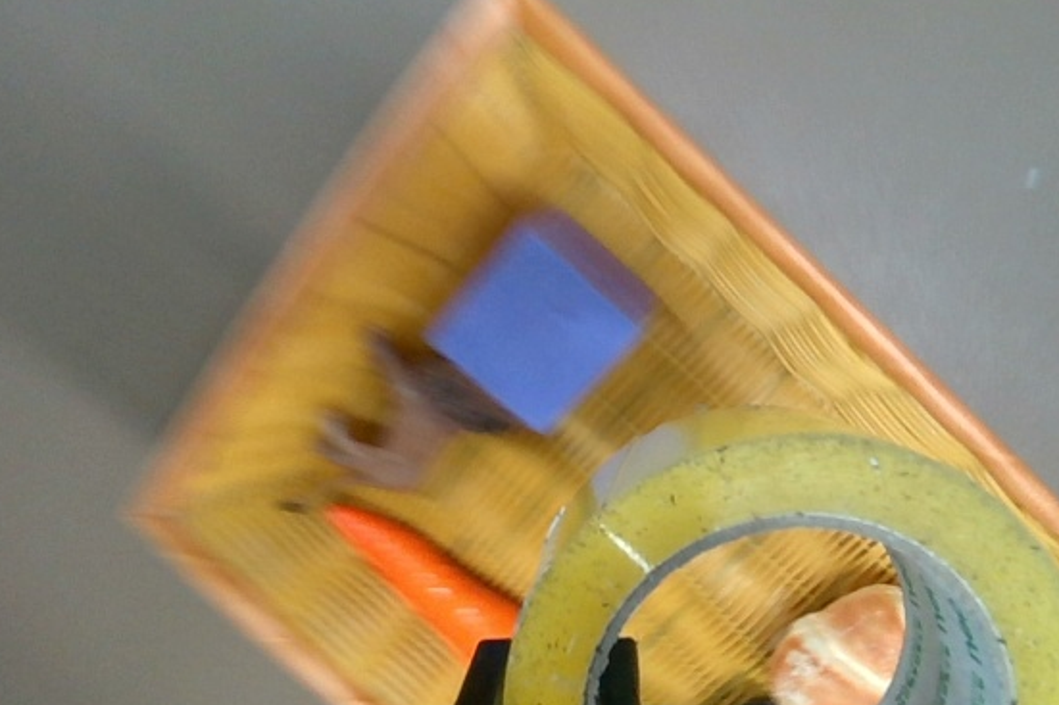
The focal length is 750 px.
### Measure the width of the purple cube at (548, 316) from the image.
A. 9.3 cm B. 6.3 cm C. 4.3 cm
B

